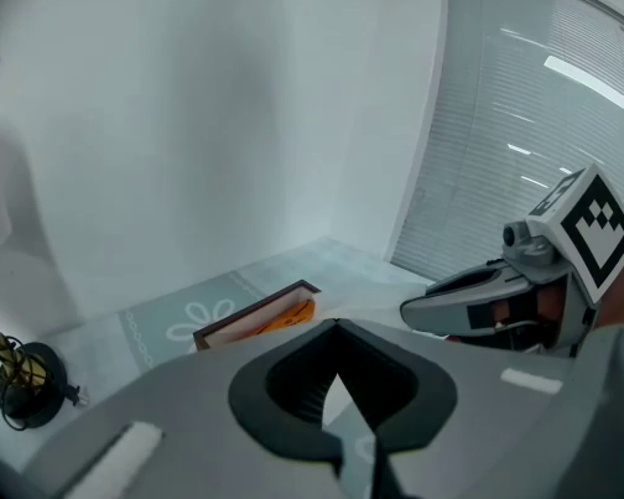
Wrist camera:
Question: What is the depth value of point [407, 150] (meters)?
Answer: 0.569 meters

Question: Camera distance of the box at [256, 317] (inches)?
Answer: 10.4 inches

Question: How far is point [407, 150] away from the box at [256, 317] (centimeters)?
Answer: 69.8 centimeters

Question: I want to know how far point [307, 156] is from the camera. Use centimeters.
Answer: 53.3 centimeters

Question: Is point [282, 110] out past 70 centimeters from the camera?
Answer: No

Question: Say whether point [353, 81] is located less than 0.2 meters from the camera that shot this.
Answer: No

